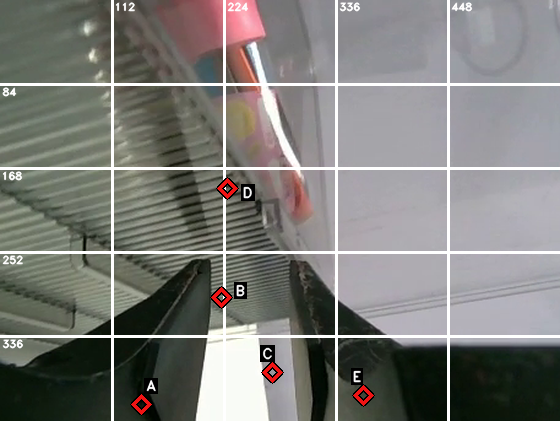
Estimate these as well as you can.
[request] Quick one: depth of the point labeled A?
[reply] 0.070 m.
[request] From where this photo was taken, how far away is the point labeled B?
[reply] 0.207 m.
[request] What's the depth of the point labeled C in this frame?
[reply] 0.731 m.
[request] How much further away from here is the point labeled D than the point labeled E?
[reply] 0.076 m.
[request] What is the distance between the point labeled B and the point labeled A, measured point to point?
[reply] 0.138 m.
